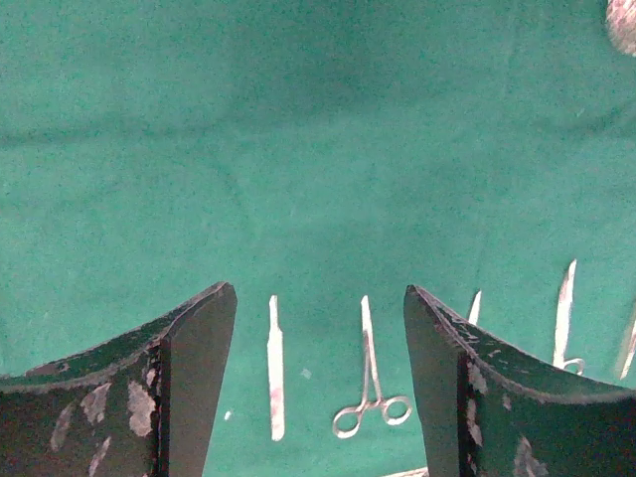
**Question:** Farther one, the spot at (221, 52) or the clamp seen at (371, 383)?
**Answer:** the clamp seen at (371, 383)

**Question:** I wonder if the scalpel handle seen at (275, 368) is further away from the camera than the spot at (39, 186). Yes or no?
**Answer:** yes

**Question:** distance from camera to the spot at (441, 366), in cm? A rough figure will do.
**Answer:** 10cm

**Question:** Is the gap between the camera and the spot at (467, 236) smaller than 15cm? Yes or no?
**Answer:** no

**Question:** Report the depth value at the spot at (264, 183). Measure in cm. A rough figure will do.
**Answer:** 25cm

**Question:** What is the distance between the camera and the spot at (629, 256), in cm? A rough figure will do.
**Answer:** 34cm

